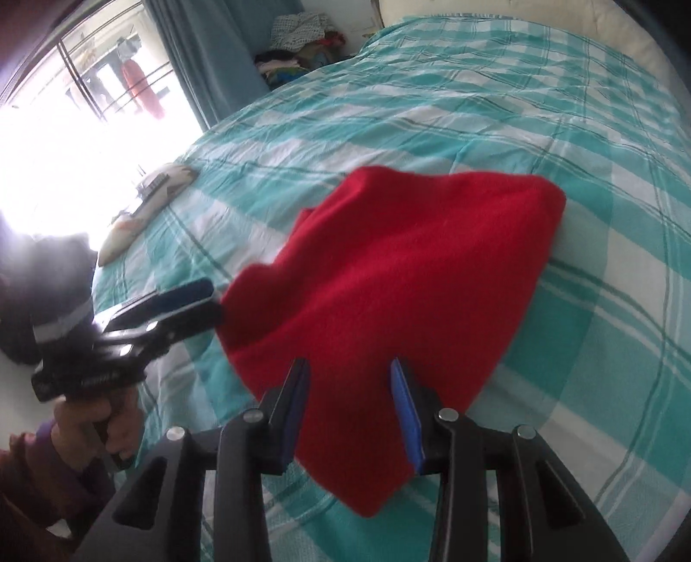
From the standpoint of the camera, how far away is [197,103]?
1270 mm

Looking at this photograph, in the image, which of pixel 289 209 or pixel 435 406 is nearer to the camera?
pixel 435 406

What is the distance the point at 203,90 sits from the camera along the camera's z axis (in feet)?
3.943

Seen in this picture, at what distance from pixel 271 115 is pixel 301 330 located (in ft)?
2.419

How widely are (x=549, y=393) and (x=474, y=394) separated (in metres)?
0.056

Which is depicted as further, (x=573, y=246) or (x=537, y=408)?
(x=573, y=246)

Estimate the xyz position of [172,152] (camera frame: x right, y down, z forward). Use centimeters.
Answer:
(-138.3, -114.3, 152.4)

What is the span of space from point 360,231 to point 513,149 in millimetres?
218

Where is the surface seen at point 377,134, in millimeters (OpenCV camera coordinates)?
(42, -234, 329)

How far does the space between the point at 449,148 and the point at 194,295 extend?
313 mm

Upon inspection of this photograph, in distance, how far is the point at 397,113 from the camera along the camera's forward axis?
0.368 m

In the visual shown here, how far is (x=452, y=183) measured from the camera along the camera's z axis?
0.188 metres

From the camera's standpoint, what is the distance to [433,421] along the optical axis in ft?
0.248

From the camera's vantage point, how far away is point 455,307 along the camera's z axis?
138mm

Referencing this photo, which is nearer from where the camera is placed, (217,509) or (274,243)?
(217,509)

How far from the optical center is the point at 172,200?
1.795ft

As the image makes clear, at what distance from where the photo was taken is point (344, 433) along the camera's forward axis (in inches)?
4.95

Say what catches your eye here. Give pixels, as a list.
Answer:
- bed (562, 109)
